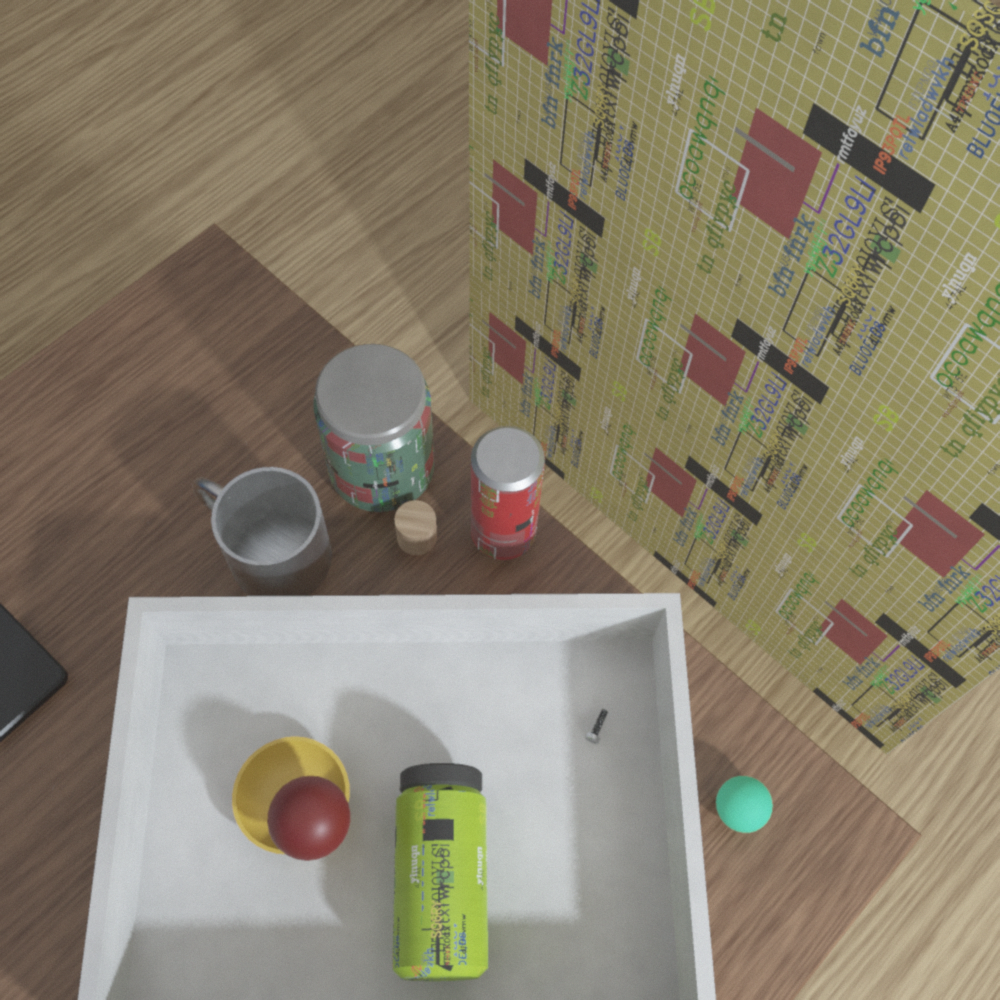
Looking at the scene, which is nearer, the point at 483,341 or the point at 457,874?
the point at 457,874

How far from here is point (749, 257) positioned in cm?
114.1

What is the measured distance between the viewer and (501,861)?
853 mm

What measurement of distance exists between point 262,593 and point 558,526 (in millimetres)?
243

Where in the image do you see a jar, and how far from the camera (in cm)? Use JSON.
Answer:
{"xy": [375, 426], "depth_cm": 86.5}

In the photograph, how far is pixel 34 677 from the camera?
895 millimetres

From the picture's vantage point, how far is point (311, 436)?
1.004 m

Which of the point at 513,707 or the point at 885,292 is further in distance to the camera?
the point at 885,292

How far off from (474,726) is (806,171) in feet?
1.778

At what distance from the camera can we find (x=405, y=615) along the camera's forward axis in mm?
869

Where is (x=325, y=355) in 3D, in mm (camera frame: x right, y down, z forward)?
(-153, -127, 1039)

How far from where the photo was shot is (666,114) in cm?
108.9

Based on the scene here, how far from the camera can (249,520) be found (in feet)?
3.130

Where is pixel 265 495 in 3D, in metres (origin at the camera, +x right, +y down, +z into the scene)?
(-0.185, -0.004, 0.934)

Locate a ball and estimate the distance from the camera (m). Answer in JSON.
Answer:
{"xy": [308, 818], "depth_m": 0.790}

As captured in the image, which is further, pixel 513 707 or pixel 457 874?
pixel 513 707

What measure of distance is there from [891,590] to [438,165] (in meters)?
1.162

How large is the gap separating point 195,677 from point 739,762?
1.370 feet

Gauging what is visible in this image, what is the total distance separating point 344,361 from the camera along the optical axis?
0.889 metres
